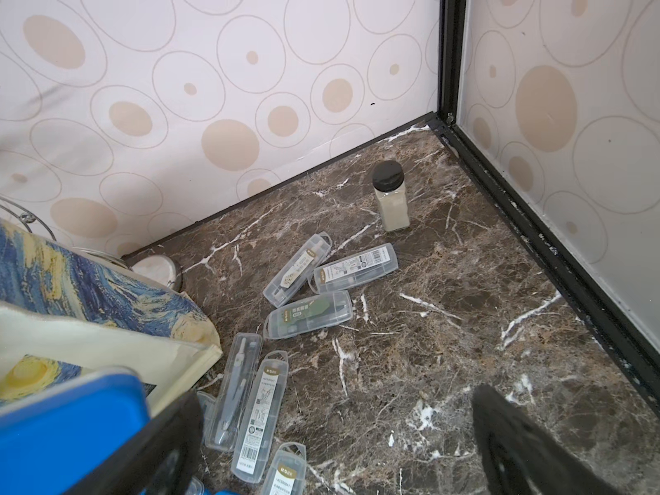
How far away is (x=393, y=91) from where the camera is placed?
1.739ft

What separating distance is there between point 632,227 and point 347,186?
0.385 meters

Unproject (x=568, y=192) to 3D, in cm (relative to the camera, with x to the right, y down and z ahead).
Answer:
(32.1, -7.0, 36.6)

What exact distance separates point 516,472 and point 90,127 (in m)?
0.626

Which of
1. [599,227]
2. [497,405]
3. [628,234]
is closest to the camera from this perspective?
[497,405]

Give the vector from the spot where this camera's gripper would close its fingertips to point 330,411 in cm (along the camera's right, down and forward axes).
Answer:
(-0.2, 14.3, 25.7)

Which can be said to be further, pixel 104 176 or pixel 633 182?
pixel 104 176

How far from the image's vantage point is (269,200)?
57.5 cm

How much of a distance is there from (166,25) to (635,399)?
2.252 ft

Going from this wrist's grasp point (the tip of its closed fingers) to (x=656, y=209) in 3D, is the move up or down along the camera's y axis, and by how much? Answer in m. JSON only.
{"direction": "up", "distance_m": 0.085}

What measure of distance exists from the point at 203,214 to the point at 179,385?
354 mm

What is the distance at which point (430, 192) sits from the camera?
0.460m

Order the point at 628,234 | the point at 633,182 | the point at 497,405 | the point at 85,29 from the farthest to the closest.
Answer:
1. the point at 85,29
2. the point at 628,234
3. the point at 633,182
4. the point at 497,405

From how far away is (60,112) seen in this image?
42.8 centimetres

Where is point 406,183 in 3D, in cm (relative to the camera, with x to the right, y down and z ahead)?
(13.5, -10.5, 48.5)

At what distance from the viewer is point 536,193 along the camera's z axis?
1.400 feet

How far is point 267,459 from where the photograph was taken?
0.339 metres

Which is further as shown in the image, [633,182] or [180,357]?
[180,357]

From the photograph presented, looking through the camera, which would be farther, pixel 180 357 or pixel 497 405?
pixel 180 357

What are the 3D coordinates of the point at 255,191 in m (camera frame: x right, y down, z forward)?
(-0.167, -0.118, 0.624)

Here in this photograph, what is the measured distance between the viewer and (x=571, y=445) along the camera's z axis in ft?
0.881

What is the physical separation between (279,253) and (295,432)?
0.259m

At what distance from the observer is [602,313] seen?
1.081 ft

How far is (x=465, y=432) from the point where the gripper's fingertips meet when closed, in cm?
28.6

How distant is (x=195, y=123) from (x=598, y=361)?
644 millimetres

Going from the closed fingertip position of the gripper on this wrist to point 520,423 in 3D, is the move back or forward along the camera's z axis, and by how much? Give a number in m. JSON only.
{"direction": "back", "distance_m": 0.023}

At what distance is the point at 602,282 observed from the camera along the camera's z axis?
1.189 ft
